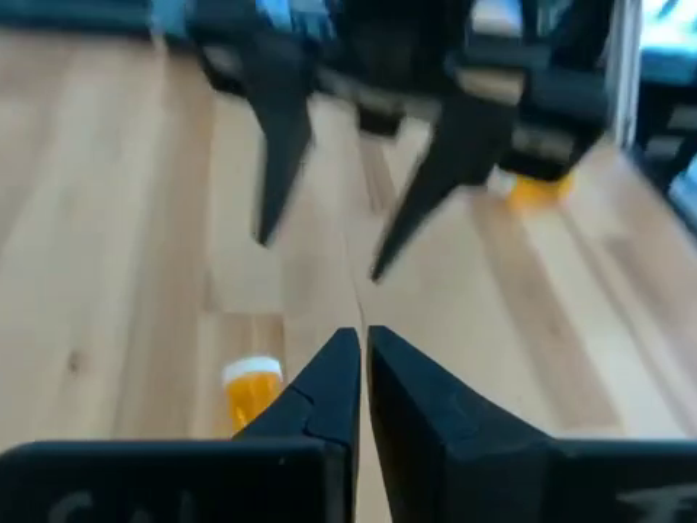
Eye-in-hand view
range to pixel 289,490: 3.6 centimetres.
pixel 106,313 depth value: 23.7 centimetres.
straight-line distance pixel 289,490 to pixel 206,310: 22.6 centimetres.
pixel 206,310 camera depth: 25.0 centimetres.
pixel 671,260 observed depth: 35.6 centimetres.
